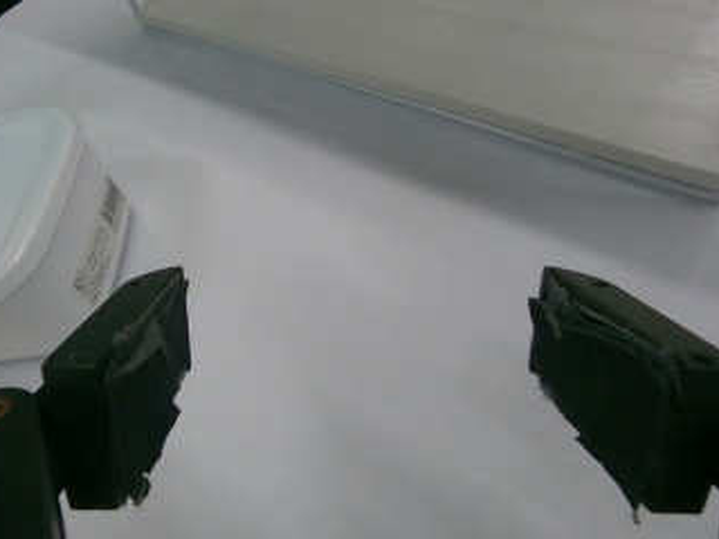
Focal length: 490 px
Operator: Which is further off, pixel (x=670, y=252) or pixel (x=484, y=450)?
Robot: pixel (x=670, y=252)
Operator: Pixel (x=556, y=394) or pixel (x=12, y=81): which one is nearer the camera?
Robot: pixel (x=556, y=394)
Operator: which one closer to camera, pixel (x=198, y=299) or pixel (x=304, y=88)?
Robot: pixel (x=198, y=299)
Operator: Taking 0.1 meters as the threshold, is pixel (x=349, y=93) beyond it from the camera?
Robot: Yes.
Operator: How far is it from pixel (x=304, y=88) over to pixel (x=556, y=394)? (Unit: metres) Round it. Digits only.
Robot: 0.26
